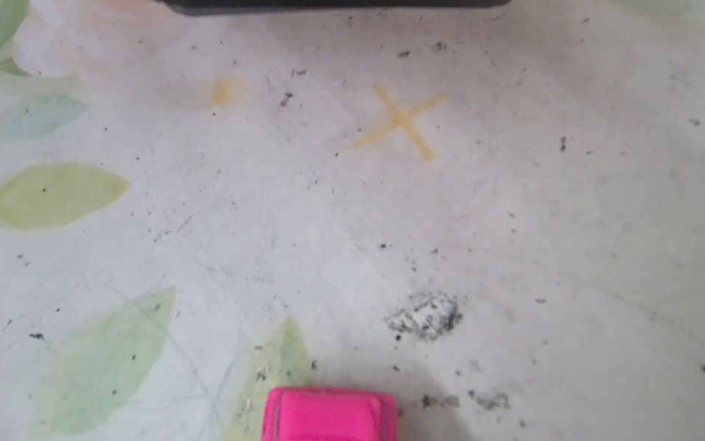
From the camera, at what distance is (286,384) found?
0.413 ft

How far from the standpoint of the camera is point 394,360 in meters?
0.12

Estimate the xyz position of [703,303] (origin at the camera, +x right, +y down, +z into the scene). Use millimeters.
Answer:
(81, 18, 120)

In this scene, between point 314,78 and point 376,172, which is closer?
point 376,172

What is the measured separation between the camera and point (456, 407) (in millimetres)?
117

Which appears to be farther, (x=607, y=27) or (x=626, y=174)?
(x=607, y=27)

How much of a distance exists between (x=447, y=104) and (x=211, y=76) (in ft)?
0.28

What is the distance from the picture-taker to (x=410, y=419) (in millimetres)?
118

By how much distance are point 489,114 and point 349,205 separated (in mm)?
49

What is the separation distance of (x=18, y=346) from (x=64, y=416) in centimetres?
2.9

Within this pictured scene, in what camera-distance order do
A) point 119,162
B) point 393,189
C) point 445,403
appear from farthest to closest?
point 119,162 → point 393,189 → point 445,403

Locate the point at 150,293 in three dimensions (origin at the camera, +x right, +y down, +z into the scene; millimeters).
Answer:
(-60, 21, 144)

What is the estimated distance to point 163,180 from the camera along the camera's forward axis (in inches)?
6.34

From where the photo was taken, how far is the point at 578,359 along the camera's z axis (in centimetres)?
11.8

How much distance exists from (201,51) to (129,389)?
115 mm

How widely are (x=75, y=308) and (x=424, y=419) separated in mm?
107

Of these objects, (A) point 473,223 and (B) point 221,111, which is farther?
(B) point 221,111

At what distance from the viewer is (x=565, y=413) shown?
0.11 m

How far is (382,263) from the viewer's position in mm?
136

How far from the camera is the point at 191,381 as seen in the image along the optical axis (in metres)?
0.13

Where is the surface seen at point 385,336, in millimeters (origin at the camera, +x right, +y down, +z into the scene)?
(8, 28, 127)

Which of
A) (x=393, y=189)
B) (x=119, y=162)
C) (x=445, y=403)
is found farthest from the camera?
(x=119, y=162)
